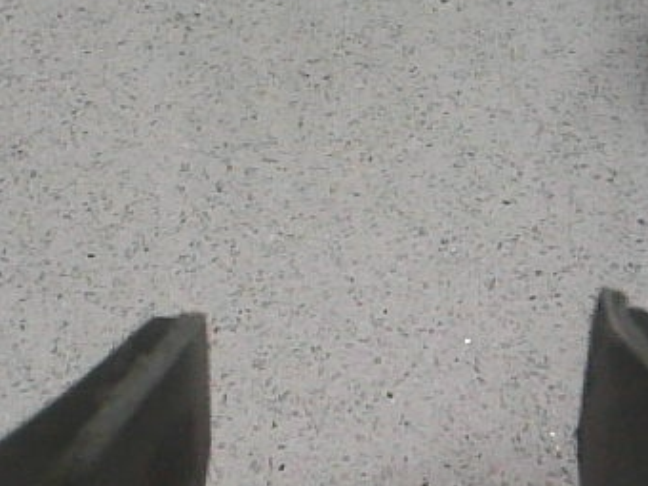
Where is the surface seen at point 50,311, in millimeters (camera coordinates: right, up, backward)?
(-101, -25, -361)

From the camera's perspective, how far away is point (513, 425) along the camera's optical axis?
32.5cm

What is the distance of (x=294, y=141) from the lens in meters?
0.40

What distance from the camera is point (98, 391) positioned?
9.8cm

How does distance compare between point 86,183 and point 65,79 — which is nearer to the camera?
point 86,183

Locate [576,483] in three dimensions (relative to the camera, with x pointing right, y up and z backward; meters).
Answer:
(0.084, -0.079, -0.314)

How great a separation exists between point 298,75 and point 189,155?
0.06 meters

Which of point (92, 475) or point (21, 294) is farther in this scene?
point (21, 294)

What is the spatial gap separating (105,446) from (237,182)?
30.2 cm

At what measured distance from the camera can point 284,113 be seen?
40.5 centimetres

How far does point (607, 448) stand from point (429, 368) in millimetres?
230

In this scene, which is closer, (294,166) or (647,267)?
(647,267)

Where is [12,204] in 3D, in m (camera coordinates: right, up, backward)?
(-0.125, 0.016, -0.388)

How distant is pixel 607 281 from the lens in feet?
1.15

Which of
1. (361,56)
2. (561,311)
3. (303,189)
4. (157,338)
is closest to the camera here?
(157,338)

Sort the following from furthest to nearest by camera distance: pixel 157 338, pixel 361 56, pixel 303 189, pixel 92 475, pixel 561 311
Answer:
1. pixel 361 56
2. pixel 303 189
3. pixel 561 311
4. pixel 157 338
5. pixel 92 475

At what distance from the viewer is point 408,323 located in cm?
34.8

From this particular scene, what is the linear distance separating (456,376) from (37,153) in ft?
0.65

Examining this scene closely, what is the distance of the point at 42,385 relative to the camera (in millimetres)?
346

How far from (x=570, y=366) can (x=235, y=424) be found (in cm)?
11.9

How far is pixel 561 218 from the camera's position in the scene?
14.46 inches

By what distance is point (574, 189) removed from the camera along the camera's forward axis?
1.227 feet

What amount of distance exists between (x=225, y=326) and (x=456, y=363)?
0.09 m
